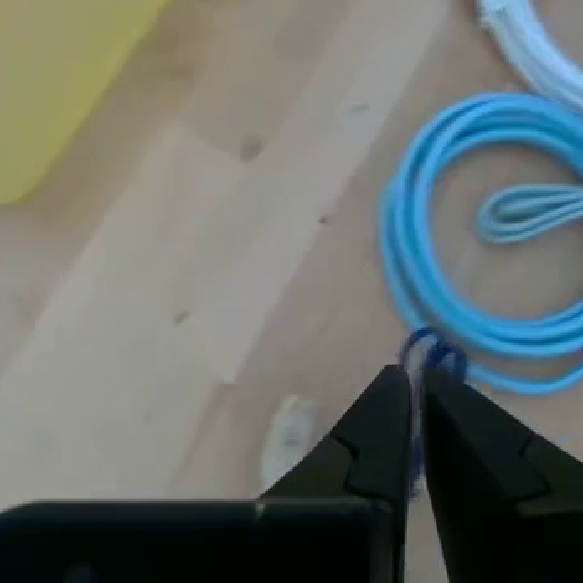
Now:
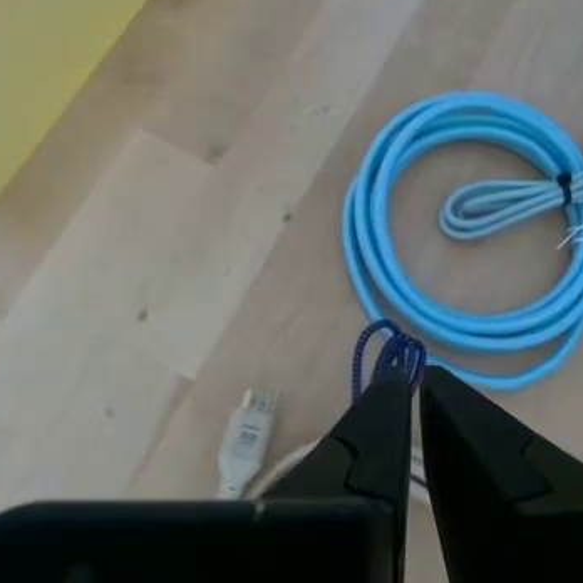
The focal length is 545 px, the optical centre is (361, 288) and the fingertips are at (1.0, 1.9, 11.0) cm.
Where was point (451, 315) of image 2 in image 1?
[488, 321]
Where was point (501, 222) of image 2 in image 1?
[540, 227]
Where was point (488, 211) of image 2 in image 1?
[527, 216]
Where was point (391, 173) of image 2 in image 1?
[432, 174]
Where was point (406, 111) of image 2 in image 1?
[446, 111]
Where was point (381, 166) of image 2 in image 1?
[422, 167]
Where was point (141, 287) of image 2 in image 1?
[177, 289]
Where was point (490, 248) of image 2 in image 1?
[526, 253]
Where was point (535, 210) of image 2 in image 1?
[574, 215]
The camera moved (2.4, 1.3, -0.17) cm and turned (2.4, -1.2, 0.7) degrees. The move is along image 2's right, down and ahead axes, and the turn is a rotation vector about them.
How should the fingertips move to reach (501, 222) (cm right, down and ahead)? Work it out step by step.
Match in image 1: (540, 227)
Lens distortion: small
With the camera's turn undone = (540, 227) rotated by (-2.4, 1.2, -0.7) degrees = (551, 247)
Parallax in x = 551 - 501 = 50 px
Pixels from centre = 551 - 361 = 190 px
Depth = (focal length * move right - pixels from centre * move ahead) / parallax = (545 * 2.4 - 190 * (-0.17)) / 50 = (1308 - (-32.3)) / 50 = 1340.3 / 50 = 26.8 cm
Right of the camera = (x - centre x) * depth / focal length = (501 - 361) * 26.8 / 545 = 6.9 cm
Down from the camera = (y - centre y) * depth / focal length = (222 - 288) * 26.8 / 545 = -3.2 cm
Offset = (right, down, depth) - fingertips = (6.9, -3.2, 26.8) - (1.0, 1.9, 11.0) = (5.9, -5.1, 15.8) cm
Is that point where the fingertips would close? no
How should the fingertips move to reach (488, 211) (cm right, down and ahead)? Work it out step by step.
Match in image 1: (527, 216)
Lens distortion: small
With the camera's turn undone = (527, 216) rotated by (-2.4, 1.2, -0.7) degrees = (538, 237)
Parallax in x = 538 - 488 = 50 px
Pixels from centre = 538 - 361 = 177 px
Depth = (focal length * move right - pixels from centre * move ahead) / parallax = (545 * 2.4 - 177 * (-0.17)) / 50 = (1308 - (-30.09)) / 50 = 1338.09 / 50 = 26.8 cm
Right of the camera = (x - centre x) * depth / focal length = (488 - 361) * 26.8 / 545 = 6.2 cm
Down from the camera = (y - centre y) * depth / focal length = (211 - 288) * 26.8 / 545 = -3.8 cm
Offset = (right, down, depth) - fingertips = (6.2, -3.8, 26.8) - (1.0, 1.9, 11.0) = (5.2, -5.7, 15.8) cm
Is that point where the fingertips would close? no
